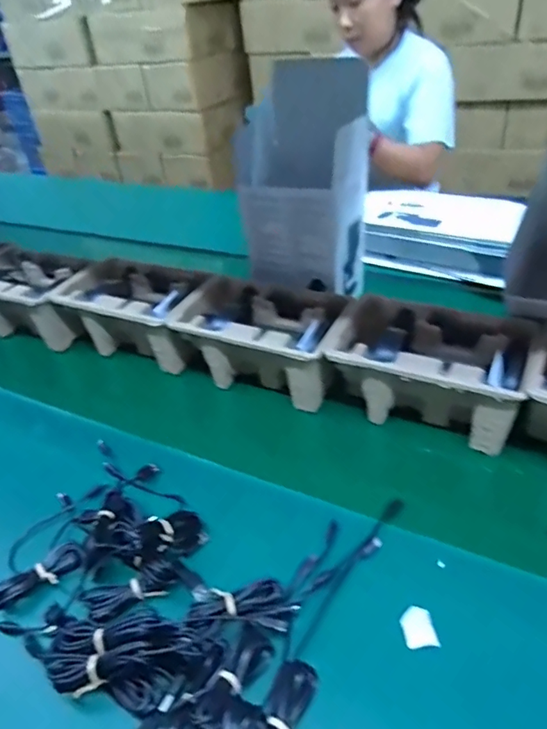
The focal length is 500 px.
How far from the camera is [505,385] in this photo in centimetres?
54.0

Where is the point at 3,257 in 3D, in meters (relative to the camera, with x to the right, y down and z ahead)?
(-0.501, -0.199, 0.929)

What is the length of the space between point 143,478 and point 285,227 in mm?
401

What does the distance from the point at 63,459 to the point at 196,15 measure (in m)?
1.772

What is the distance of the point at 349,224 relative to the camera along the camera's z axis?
74.6cm

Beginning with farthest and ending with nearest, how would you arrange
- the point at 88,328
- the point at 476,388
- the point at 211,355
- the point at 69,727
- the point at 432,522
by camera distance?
1. the point at 88,328
2. the point at 211,355
3. the point at 432,522
4. the point at 476,388
5. the point at 69,727

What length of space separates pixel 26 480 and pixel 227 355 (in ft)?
0.957

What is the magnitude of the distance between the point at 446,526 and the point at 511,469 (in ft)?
0.328

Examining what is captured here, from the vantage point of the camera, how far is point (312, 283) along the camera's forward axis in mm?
769

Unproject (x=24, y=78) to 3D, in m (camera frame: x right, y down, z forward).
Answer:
(-1.176, -1.351, 2.366)

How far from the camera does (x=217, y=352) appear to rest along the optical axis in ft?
2.288

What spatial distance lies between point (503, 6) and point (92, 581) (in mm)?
1879

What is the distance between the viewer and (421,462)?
0.607 m

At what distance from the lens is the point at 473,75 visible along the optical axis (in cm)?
163.4

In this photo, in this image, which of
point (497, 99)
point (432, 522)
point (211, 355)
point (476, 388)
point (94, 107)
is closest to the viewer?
point (476, 388)

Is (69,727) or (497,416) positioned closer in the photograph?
(69,727)

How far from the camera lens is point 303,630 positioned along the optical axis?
439 mm

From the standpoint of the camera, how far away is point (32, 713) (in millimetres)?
414

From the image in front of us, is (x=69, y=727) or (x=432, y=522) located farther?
(x=432, y=522)

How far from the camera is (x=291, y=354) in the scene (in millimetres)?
606

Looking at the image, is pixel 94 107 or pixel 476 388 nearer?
pixel 476 388

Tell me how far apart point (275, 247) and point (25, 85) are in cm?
231.8

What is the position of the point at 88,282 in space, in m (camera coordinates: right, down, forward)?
(-0.302, -0.134, 0.815)
